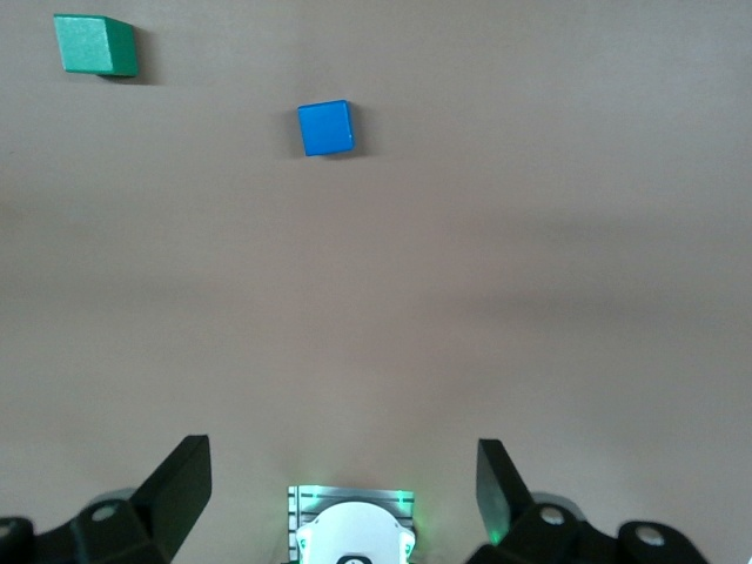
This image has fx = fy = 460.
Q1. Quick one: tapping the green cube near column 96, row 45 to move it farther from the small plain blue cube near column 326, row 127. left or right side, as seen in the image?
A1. right

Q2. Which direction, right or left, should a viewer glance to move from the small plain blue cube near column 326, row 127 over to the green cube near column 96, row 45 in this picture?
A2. left

